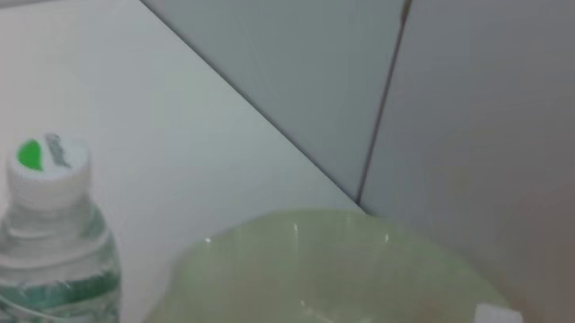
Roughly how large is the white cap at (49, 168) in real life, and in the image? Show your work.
Real size ≈ 3.2 cm
Edge pixels: (49, 133), (49, 209)
Size in pixels = 209 − 133 = 76 px
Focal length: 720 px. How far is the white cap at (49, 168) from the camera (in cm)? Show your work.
Distance = focal length × real size ÷ size in pixels = 720 × 3.2 ÷ 76 = 30.3 cm
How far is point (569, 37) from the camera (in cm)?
38.9
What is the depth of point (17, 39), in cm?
69.5
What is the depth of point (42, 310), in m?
0.312
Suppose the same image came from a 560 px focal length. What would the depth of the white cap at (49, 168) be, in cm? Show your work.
Distance = focal length × real size ÷ size in pixels = 560 × 3.2 ÷ 76 = 23.6 cm
